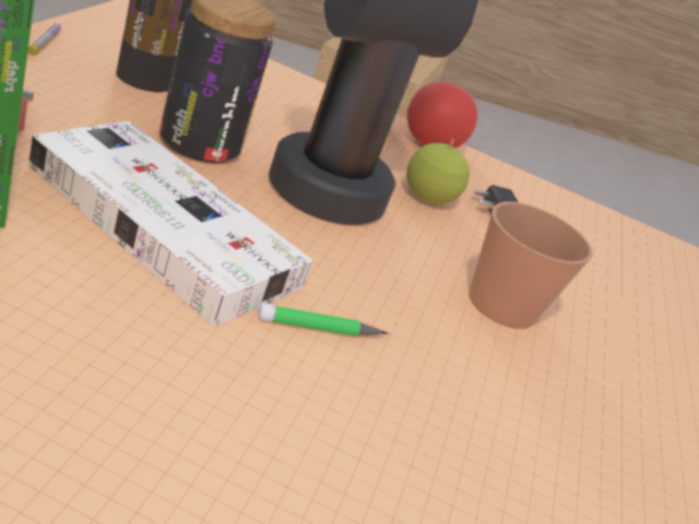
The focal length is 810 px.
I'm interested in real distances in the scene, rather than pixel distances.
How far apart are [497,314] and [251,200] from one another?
229 millimetres

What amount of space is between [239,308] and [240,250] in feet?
0.151

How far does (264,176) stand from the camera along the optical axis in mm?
744

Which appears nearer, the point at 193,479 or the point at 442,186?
the point at 193,479

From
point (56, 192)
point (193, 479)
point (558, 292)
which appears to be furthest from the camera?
point (558, 292)

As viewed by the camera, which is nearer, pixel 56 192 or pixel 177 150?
pixel 56 192

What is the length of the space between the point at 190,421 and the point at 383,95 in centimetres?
33.4

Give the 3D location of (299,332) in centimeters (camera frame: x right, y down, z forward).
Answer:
(-3.5, 4.9, 56.9)

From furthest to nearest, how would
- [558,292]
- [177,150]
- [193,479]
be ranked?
[177,150], [558,292], [193,479]

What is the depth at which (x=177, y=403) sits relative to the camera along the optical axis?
47.3cm

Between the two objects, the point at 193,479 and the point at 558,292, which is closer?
the point at 193,479

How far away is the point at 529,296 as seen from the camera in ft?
2.113

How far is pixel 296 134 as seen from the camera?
2.482ft

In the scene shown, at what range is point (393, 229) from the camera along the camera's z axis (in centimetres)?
74.2

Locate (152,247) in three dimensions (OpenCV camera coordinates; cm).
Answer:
(-13.6, -1.0, 55.9)

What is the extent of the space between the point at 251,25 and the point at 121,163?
0.515ft

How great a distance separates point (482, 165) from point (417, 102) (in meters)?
0.111

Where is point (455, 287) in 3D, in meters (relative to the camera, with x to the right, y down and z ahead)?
(0.090, 0.022, 0.693)

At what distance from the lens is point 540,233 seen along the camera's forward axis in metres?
0.695

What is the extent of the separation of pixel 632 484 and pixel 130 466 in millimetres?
335

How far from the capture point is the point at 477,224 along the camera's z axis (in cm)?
81.1

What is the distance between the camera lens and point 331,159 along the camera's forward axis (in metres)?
0.706

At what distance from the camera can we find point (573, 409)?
1.978ft
